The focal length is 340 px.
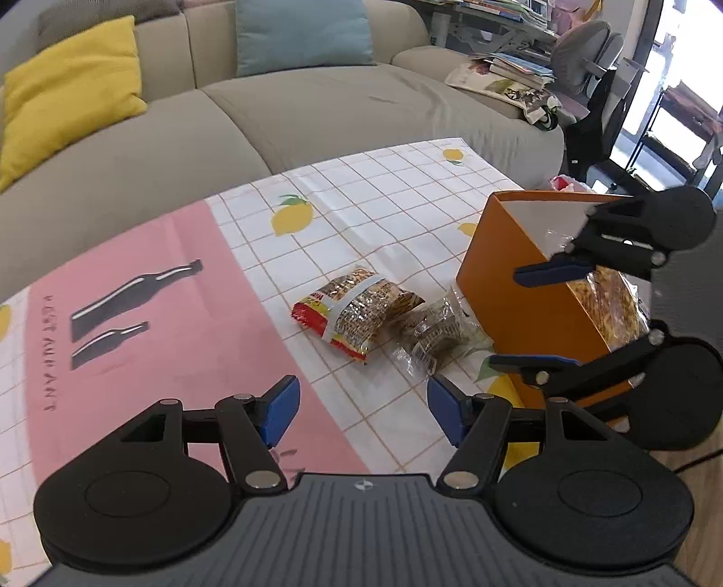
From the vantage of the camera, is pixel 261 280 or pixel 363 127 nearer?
pixel 261 280

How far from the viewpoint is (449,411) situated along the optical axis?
0.378 ft

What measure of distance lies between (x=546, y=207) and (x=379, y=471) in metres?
0.291

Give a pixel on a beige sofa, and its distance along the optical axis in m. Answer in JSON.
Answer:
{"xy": [316, 104], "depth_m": 0.627}

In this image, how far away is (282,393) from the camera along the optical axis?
117 millimetres

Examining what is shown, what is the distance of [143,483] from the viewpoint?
51 millimetres

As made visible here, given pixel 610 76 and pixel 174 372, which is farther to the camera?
pixel 610 76

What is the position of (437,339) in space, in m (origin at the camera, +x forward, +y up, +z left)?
(0.276, -0.030, -0.061)

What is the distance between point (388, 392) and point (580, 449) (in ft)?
0.706

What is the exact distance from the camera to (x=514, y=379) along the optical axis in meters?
0.281

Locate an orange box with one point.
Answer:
(510,280)

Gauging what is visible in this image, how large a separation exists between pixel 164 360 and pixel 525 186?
1.030 metres

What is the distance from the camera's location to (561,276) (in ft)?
0.581

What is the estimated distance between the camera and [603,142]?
1.017 metres

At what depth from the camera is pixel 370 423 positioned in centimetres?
25.3

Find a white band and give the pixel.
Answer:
(337, 307)

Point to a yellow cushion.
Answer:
(68, 90)

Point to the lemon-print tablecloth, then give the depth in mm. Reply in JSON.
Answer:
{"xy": [361, 203], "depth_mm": 428}

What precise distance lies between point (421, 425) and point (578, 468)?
210mm

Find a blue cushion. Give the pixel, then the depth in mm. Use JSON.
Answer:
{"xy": [302, 35], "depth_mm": 765}

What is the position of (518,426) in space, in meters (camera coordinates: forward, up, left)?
(0.087, -0.037, -0.046)

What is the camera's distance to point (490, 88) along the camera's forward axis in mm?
868

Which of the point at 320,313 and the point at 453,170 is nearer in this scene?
the point at 320,313
